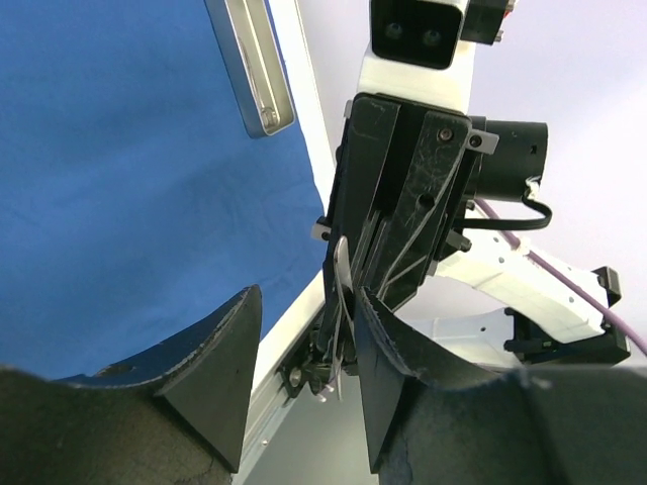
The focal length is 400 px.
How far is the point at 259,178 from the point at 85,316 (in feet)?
0.968

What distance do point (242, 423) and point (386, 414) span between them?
5.5 centimetres

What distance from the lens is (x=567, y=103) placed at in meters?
0.630

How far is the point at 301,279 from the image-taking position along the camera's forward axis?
2.139 feet

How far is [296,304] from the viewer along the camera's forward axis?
2.121ft

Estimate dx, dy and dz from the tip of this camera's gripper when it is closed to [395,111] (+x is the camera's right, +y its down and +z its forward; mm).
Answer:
(40, -81, 38)

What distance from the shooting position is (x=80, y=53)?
34.1 centimetres

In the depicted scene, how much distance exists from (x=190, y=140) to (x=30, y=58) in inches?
6.50

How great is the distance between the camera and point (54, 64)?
1.055 feet

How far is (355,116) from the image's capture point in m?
0.193

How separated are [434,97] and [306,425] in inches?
24.01

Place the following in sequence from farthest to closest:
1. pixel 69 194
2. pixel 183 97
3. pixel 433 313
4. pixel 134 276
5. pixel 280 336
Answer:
pixel 433 313 → pixel 280 336 → pixel 183 97 → pixel 134 276 → pixel 69 194

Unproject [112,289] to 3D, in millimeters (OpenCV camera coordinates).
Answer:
(-190, 39, 359)

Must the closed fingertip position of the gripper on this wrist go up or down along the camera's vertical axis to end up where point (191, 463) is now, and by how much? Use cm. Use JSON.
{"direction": "down", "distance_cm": 2.2}

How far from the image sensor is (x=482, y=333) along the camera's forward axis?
495 mm

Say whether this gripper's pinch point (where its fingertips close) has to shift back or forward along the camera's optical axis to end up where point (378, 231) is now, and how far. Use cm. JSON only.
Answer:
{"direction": "forward", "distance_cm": 4.7}

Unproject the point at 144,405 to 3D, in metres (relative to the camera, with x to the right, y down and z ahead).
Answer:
(-0.023, 0.021, 0.051)

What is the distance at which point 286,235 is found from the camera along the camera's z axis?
24.19 inches

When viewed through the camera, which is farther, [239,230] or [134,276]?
[239,230]

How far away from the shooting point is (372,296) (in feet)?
0.424

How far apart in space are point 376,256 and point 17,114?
11.74 inches

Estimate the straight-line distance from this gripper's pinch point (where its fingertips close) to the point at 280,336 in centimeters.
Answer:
47.3

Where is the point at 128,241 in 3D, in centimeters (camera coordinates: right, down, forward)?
(-18.3, -0.5, 37.6)

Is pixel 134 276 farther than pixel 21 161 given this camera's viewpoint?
Yes

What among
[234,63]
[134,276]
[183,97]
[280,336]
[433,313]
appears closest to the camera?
[134,276]

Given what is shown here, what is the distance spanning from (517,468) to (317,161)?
2.334 feet

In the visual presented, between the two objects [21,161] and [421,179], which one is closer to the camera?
[421,179]
